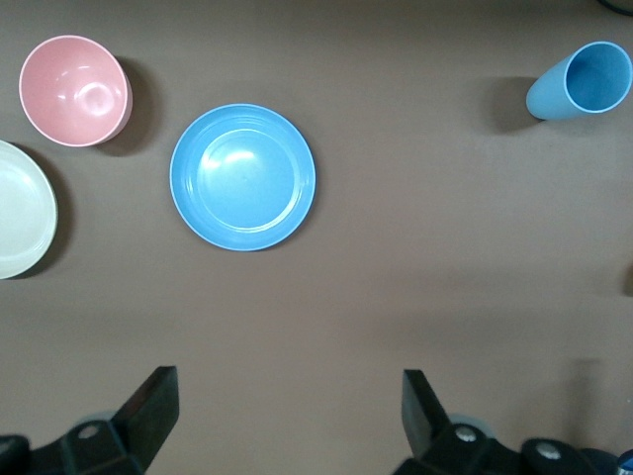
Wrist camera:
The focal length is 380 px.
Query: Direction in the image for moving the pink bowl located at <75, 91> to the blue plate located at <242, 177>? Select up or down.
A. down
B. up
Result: A. down
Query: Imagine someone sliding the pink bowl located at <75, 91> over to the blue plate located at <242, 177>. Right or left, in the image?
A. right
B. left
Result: A. right
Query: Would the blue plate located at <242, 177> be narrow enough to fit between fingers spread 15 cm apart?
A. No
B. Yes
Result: A. No
